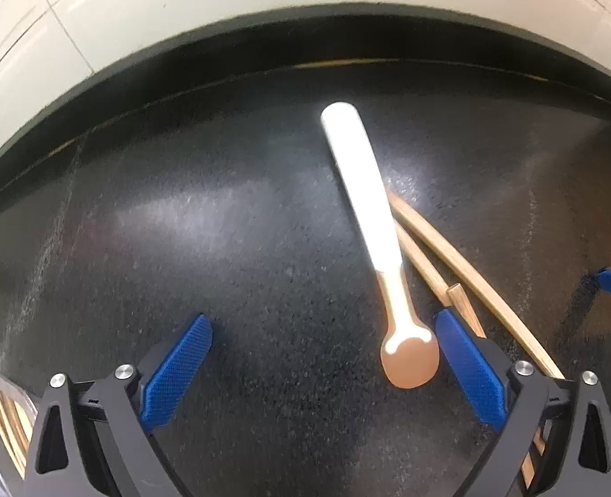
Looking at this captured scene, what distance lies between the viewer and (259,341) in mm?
113

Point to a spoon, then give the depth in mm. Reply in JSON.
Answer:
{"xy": [410, 364], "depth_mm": 102}

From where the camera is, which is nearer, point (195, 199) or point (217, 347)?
point (217, 347)

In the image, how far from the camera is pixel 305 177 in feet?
0.433

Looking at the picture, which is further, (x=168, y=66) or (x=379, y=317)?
(x=168, y=66)

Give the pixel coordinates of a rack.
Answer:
(1,406)

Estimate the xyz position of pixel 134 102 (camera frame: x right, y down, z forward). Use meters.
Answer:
(-0.129, -0.105, 0.154)

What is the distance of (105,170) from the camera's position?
14.7 cm

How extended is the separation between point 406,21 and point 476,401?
20.3 cm

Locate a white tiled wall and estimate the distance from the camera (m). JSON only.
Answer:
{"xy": [275, 2], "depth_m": 0.118}

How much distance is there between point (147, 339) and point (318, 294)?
8.8 cm

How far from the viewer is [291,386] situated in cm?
10.7

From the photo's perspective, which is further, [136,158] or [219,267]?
[136,158]

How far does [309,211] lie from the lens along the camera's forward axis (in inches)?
5.00

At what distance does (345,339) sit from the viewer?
0.364 feet

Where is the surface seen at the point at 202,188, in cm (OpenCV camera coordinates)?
(-5.4, -3.1, 13.5)

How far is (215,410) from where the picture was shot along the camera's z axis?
106 mm

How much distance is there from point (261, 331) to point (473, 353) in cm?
8.4

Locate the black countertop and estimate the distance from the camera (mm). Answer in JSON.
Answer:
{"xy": [230, 258], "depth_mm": 124}

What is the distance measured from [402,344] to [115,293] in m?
0.146

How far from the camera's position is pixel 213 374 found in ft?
0.362
